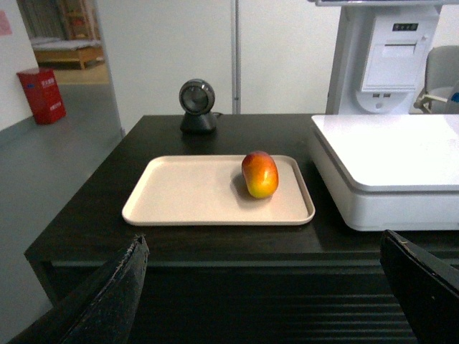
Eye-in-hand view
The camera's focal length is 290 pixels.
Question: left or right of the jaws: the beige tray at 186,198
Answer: Hmm, left.

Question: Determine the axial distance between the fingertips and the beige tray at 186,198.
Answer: The beige tray at 186,198: 33.6 cm.

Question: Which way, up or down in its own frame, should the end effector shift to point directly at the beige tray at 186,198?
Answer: It's down.

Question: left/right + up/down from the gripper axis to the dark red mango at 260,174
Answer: Go 3.1 cm right and 16.2 cm down.

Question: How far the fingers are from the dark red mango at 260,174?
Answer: Around 36.9 cm, I'd say.

